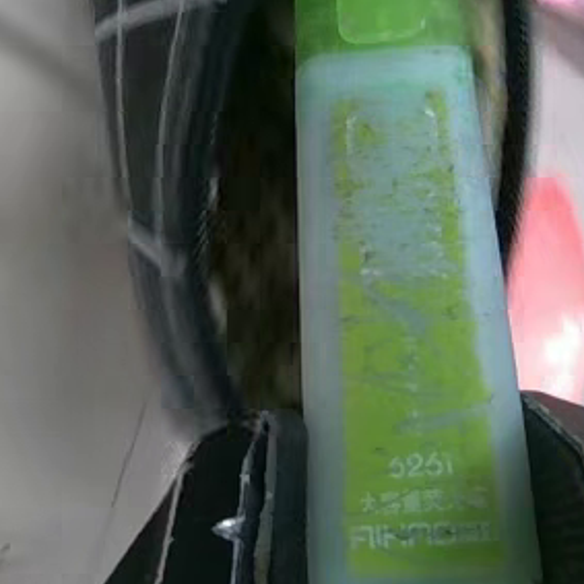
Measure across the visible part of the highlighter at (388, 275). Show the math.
True size ≈ 2.5 cm
Edges: (299, 279), (501, 270)
Size in pixels = √((501 − 299)² + (279 − 270)²) = 202 px
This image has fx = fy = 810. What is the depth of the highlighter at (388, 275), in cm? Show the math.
Depth = focal length × true size ÷ size in pixels = 810 × 2.5 ÷ 202 = 10.0 cm
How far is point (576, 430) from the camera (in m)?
0.081
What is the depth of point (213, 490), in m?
0.076
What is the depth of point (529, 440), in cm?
8.8
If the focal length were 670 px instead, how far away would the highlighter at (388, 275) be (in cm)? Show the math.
Depth = focal length × true size ÷ size in pixels = 670 × 2.5 ÷ 202 = 8.3 cm
